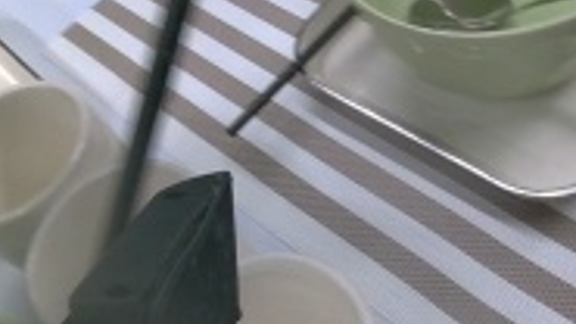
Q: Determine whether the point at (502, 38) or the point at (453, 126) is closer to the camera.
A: point at (502, 38)
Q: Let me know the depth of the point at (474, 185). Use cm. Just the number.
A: 26
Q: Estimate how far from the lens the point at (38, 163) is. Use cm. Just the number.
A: 28
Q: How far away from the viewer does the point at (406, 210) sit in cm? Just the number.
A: 26
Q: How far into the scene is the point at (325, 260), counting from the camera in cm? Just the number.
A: 26
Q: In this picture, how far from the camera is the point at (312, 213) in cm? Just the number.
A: 28
